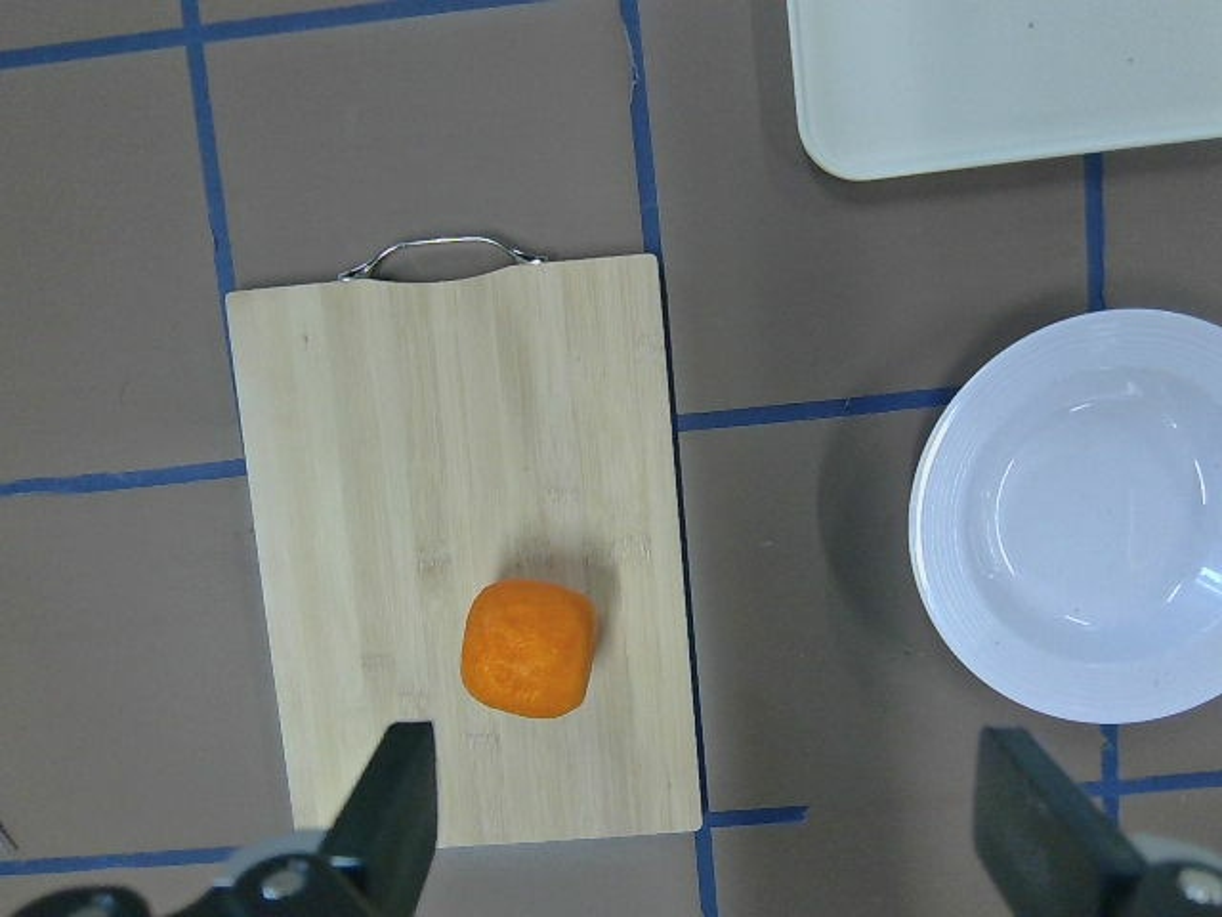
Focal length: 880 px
Does the orange near column 529, row 648 fit in 50 millimetres of space side to side? (yes/no)
no

How far away does the orange near column 529, row 648 sit from the point where this was shot? [mm] Roughly is fine.
about 464 millimetres

